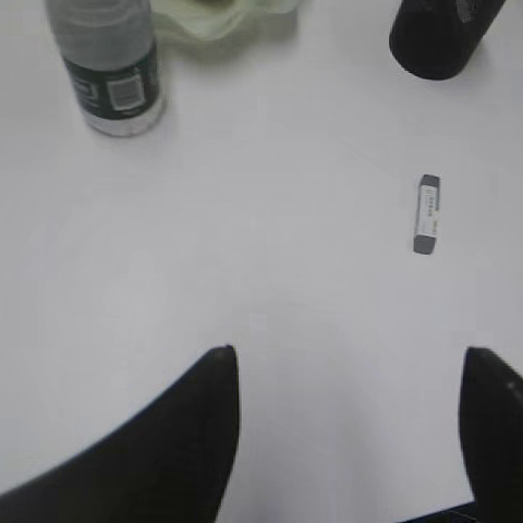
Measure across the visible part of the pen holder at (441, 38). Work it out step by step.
Actual size ≈ 8.0 cm
Edge pixels: (389, 40), (481, 40)
Size in pixels = 481 - 389 = 92 px
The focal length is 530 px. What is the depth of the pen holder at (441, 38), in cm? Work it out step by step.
Distance from the camera = focal length · actual size / size in pixels = 530 · 8.0 / 92 = 46.1 cm
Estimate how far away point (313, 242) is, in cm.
40.2
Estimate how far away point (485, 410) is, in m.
0.101
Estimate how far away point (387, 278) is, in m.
0.404
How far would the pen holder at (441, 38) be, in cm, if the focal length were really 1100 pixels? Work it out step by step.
Distance from the camera = focal length · actual size / size in pixels = 1100 · 8.0 / 92 = 95.7 cm
